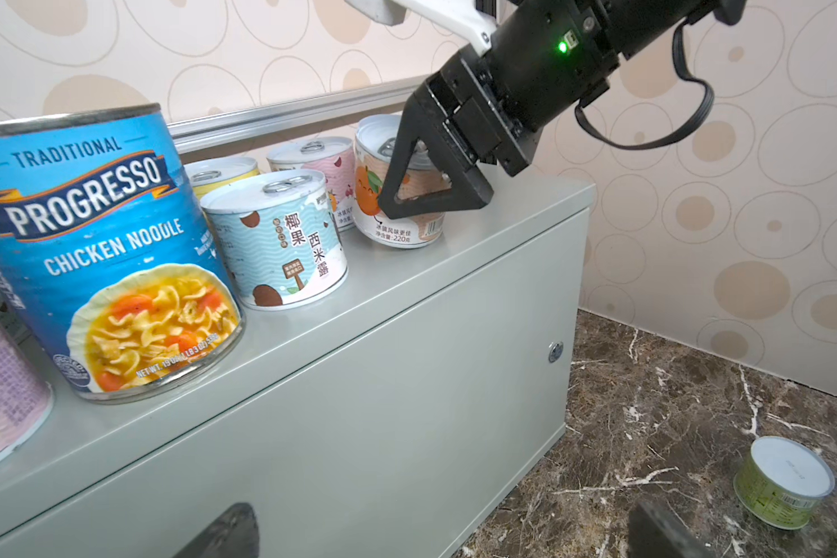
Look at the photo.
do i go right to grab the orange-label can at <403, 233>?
No.

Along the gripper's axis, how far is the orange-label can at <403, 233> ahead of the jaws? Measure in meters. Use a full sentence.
The orange-label can at <403, 233> lies ahead of the gripper tips, along the gripper axis, by 0.208 m.

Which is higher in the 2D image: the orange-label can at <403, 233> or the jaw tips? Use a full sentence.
The orange-label can at <403, 233> is higher in the 2D image.

